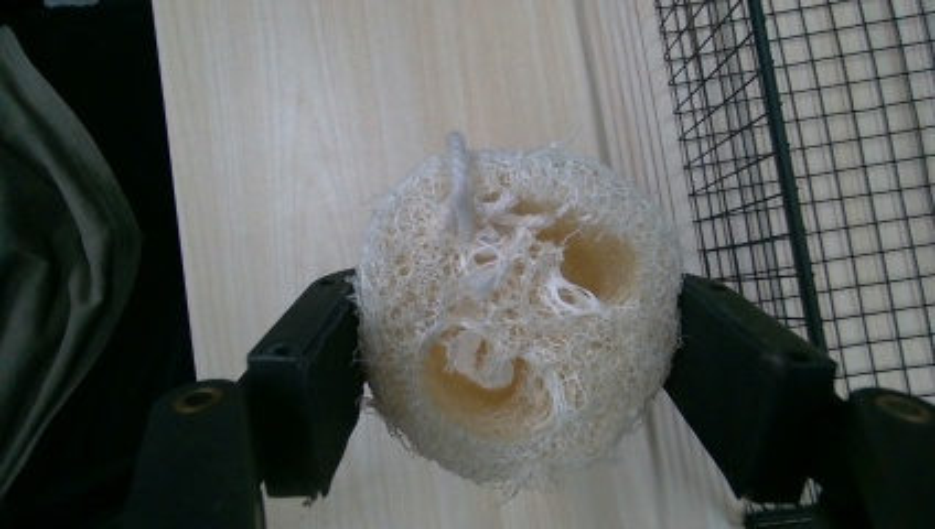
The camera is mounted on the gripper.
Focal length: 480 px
The physical width of the loofah sponge comes out to fifty millimetres.
From where the picture was taken, the loofah sponge is about sixty-nine millimetres away.
